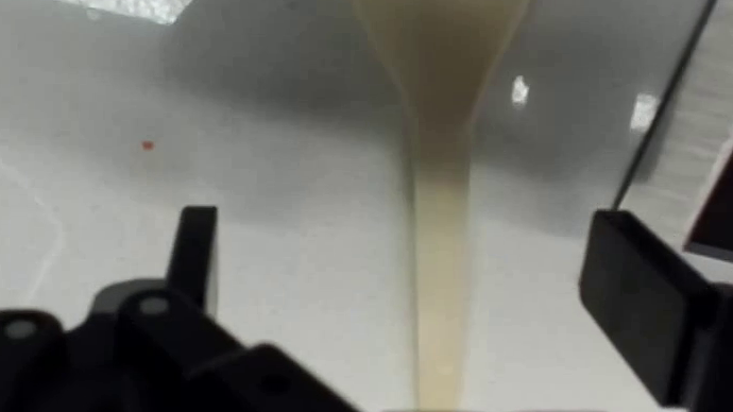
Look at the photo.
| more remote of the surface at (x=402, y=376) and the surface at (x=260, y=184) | the surface at (x=402, y=376) |
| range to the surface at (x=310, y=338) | 19.5 centimeters |
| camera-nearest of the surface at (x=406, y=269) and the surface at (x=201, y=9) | the surface at (x=201, y=9) |
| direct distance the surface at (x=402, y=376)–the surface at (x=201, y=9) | 10.4 centimeters |
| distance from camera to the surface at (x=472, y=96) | 16.3 centimeters |
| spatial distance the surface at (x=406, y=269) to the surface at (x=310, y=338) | 3.0 centimeters |
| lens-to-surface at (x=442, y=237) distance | 18.0 centimeters |
